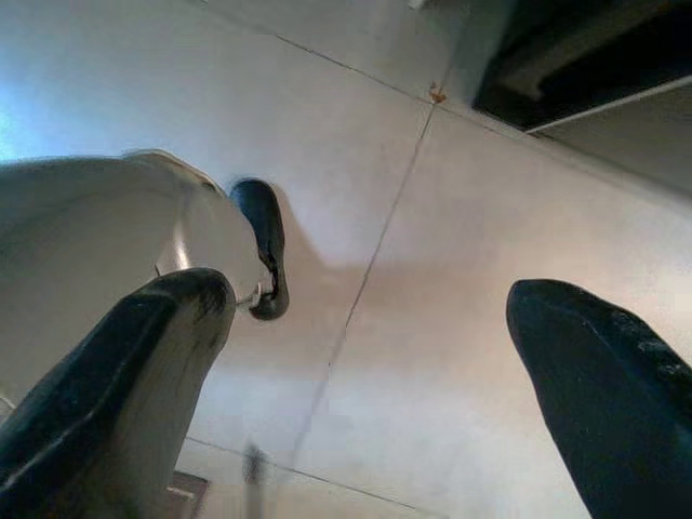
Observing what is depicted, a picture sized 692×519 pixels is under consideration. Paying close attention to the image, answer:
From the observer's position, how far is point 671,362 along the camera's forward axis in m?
0.064

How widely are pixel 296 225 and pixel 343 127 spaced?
0.495ft

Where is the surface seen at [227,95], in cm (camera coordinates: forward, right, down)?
(58.7, -15.9, -21.3)

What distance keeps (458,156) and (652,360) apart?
57.9 cm

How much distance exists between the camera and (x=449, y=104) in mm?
595

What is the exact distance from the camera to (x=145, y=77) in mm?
576

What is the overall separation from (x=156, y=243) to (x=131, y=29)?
0.508 meters

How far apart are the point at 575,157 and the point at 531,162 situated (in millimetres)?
63

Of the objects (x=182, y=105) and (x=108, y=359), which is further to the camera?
(x=182, y=105)

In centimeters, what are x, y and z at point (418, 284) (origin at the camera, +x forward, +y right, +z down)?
(63.0, 10.4, 4.4)

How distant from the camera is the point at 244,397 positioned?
0.656 meters

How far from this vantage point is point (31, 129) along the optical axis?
1.900 ft

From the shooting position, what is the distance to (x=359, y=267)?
2.071 ft

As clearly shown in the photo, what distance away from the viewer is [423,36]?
23.01 inches

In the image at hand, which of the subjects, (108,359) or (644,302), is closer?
(108,359)

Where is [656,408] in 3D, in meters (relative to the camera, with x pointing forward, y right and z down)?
(0.060, 0.043, 0.021)

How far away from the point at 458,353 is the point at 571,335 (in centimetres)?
60.5

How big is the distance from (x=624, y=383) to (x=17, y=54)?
0.735 meters

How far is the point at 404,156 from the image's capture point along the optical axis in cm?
61.4

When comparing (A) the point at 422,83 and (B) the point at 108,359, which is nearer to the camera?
(B) the point at 108,359

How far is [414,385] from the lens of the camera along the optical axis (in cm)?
65.8
